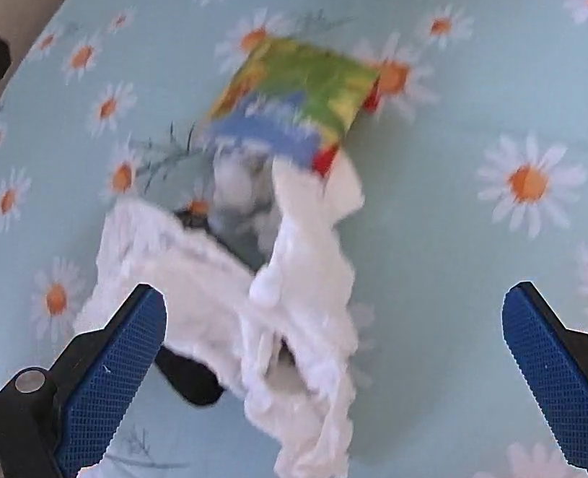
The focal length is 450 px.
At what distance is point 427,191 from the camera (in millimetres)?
211

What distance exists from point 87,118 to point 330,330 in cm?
28.8

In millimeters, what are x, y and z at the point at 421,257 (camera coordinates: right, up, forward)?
(59, -10, 202)

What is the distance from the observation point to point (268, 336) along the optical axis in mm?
150

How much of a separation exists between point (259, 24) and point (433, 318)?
0.234 m

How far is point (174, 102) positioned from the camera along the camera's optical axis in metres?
0.296

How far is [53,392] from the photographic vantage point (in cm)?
7.4

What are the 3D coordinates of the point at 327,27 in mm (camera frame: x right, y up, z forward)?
(21, 140, 270)

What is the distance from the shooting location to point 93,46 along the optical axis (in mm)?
369

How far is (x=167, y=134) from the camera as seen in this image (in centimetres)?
28.8

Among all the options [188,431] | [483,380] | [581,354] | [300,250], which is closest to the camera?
[581,354]

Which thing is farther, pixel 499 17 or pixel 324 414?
pixel 499 17

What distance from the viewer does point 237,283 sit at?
157mm

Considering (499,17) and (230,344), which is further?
(499,17)

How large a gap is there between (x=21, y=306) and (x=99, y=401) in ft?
0.872

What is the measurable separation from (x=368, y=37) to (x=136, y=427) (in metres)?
0.272

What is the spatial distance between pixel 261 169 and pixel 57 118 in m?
0.259

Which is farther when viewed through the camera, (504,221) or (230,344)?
(504,221)

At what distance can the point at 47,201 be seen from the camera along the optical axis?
1.030 ft

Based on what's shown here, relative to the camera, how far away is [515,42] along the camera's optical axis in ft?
0.714

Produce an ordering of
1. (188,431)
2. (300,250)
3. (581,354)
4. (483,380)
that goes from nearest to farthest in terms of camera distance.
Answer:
(581,354) < (300,250) < (483,380) < (188,431)

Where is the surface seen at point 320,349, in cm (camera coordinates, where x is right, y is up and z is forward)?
(0.8, -3.7, 14.3)

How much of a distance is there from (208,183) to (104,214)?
8.4 cm
